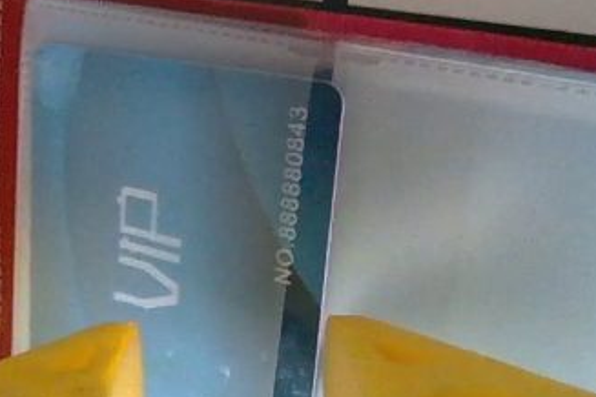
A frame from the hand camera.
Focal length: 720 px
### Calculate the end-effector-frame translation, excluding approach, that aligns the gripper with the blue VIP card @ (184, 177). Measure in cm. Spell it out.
left by one centimetre and up by one centimetre

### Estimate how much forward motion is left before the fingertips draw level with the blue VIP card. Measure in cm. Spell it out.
three centimetres

